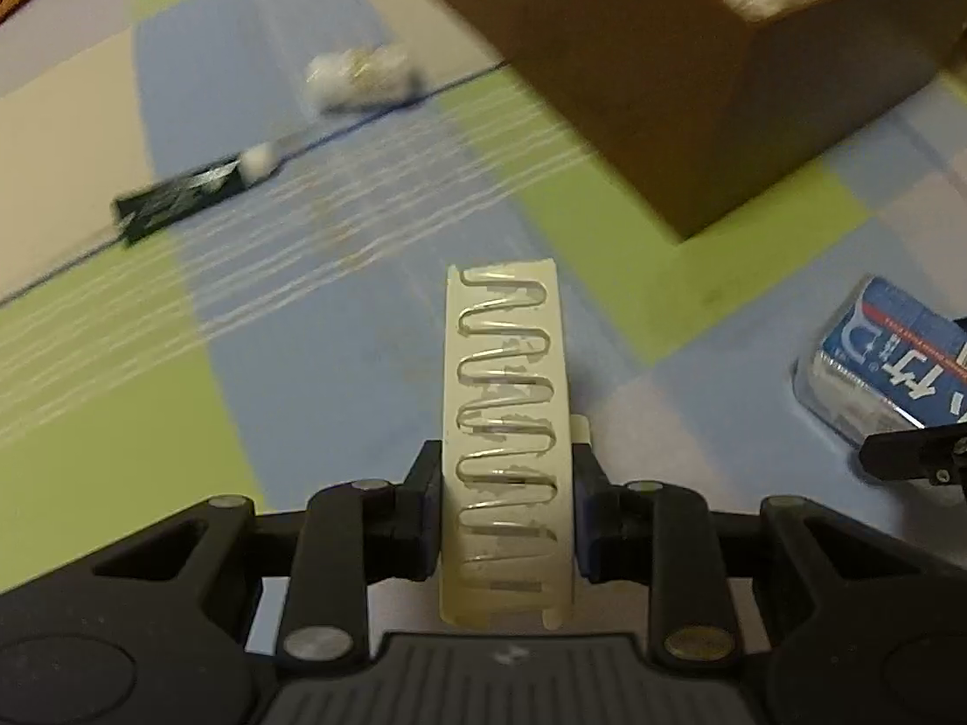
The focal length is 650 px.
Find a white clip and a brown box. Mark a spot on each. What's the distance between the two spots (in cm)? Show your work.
White clip: pixel (507, 459), depth ≈ 13.6 cm
Brown box: pixel (706, 104), depth ≈ 20.6 cm
Difference across the image ≈ 12.0 cm
Depth difference = 20.6 - 13.6 = 7.0 cm
Total distance = sqrt(difference across the image^2 + depth difference^2) = sqrt(12.0^2 + 7.0^2) = 13.9 cm
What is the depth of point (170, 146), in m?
0.294
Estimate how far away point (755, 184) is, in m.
0.268
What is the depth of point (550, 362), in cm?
14.8
